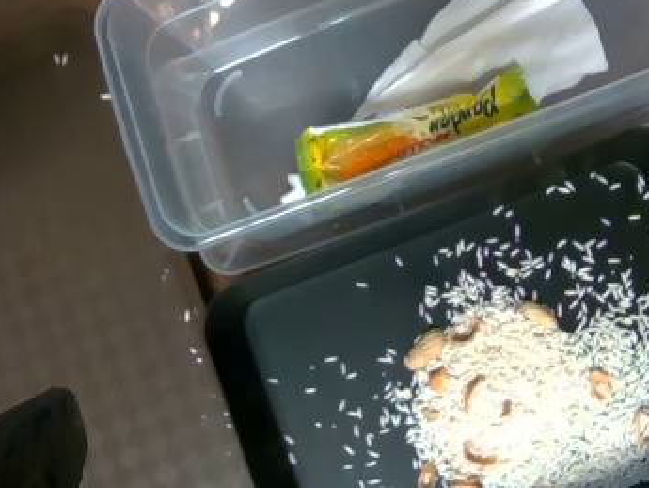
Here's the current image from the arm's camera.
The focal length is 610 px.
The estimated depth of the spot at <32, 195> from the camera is 16 inches.
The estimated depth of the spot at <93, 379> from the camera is 15 inches.
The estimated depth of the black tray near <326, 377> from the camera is 14 inches.
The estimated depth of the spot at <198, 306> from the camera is 15 inches.
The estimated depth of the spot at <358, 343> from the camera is 14 inches.
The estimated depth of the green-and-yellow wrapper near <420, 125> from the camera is 13 inches.
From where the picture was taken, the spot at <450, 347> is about 13 inches away.
